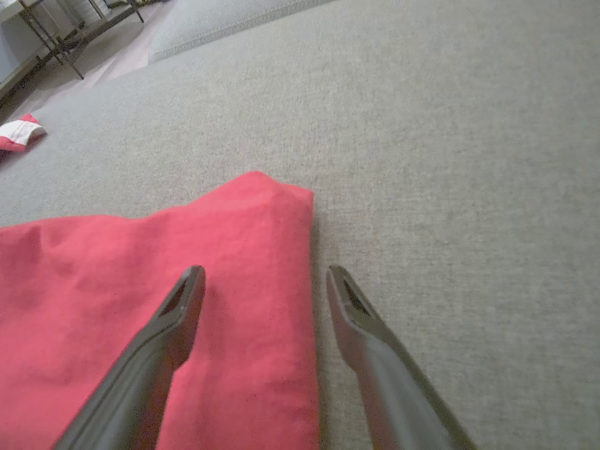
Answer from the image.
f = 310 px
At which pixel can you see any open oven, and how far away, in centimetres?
I can't tell, because I don't see any open oven.
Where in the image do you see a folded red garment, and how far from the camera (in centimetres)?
x=111, y=294, 11.4 cm
